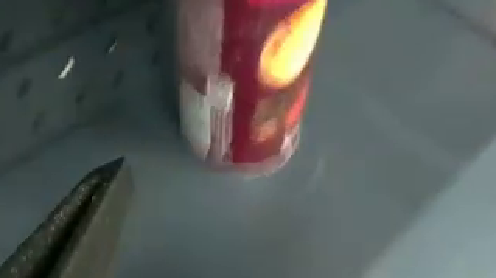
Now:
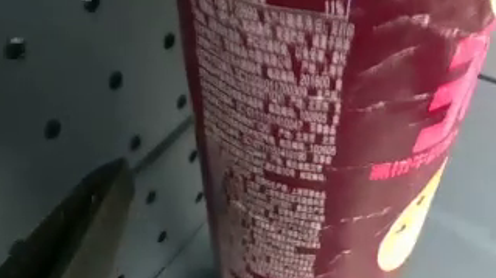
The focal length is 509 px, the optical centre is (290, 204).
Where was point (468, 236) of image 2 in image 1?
[376, 116]
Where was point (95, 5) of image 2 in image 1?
out of view
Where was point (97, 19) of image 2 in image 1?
out of view
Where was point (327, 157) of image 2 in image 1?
out of view
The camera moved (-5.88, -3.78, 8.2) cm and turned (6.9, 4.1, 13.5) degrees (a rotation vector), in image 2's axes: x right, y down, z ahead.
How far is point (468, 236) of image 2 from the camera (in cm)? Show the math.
In image 1: (376, 116)
Lens distortion: small
With the camera's turn undone = (376, 116) rotated by (-6.9, -4.1, -13.5) degrees = (323, 165)
Disparity in x = 323 - 468 = -145 px
Pixels from centre = 323 - 290 = 33 px
Depth = (focal length * move right - pixels from centre * move ahead) / disparity = (509 * (-5.88) - 33 * 8.2) / (-145) = (-2992.92 - 270.6) / (-145) = -3263.52 / (-145) = 22.5 cm
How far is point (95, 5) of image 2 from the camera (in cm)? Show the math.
In image 1: out of view, so can't triangulate
Estimated depth ~ 13.3 cm
